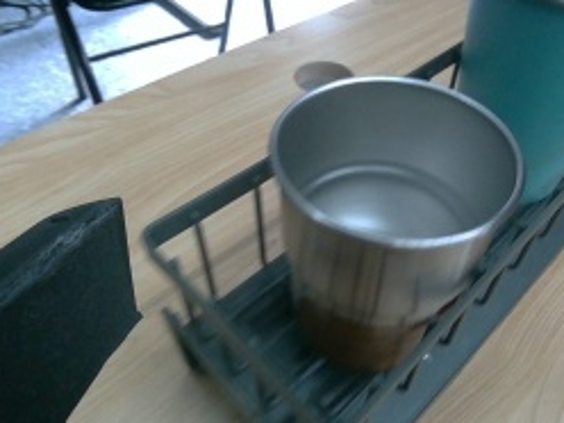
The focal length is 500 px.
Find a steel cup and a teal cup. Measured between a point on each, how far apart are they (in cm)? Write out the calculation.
Steel cup: at (392, 224), depth ~ 19.8 cm
Teal cup: at (562, 42), depth ~ 17.7 cm
Gap across the image ~ 8.9 cm
Depth gap = 19.8 - 17.7 = 2.1 cm
Total distance = sqrt(gap across the image**2 + depth gap**2) = sqrt(8.9**2 + 2.1**2) = 9.1 cm
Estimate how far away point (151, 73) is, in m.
1.42
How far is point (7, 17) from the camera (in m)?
1.62
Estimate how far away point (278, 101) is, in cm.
38.6
